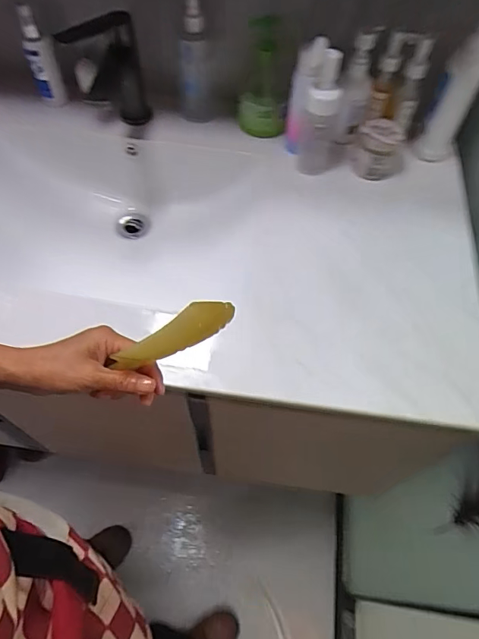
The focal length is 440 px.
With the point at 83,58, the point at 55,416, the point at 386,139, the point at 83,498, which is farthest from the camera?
the point at 83,498

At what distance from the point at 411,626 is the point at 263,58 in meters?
1.23

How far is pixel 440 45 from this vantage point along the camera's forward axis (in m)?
0.62

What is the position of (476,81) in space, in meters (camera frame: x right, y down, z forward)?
(0.334, -0.336, 0.621)

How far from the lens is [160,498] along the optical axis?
123.7 cm

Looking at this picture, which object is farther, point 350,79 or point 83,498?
point 83,498

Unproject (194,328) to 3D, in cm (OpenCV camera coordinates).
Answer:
(-3.5, 0.7, 34.7)

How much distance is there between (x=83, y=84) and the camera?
0.77 meters

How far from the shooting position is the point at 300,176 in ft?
2.32

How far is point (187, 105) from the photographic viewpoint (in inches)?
29.17

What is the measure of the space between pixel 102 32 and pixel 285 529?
120.5 centimetres

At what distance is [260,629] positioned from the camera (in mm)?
1081

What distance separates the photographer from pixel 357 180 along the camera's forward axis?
697 mm

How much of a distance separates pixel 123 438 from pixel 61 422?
12.1cm

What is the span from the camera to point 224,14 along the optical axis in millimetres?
631

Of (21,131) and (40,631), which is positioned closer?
(40,631)

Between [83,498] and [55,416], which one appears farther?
[83,498]

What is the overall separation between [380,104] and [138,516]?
114.3cm

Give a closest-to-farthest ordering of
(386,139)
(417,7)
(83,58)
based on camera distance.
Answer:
(417,7), (386,139), (83,58)

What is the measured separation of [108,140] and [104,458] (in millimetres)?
617

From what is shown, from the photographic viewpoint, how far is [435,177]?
66.8 centimetres

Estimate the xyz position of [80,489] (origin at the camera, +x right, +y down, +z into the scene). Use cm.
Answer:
(-43.6, 46.4, 121.3)

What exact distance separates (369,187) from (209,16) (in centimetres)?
34.8
